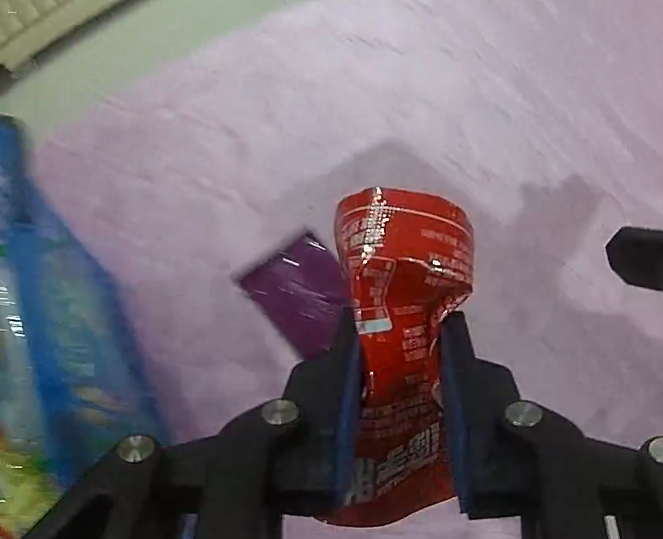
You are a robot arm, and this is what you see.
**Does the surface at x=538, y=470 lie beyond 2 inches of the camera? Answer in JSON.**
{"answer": true}

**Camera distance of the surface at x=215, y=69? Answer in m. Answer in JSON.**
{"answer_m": 0.346}

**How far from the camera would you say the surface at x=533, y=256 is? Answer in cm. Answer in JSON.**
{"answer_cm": 23.5}

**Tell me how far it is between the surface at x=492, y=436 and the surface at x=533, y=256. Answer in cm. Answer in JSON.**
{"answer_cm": 18.2}

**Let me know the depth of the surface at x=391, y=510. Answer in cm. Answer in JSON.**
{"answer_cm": 10.4}

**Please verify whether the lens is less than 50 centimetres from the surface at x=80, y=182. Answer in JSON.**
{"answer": true}

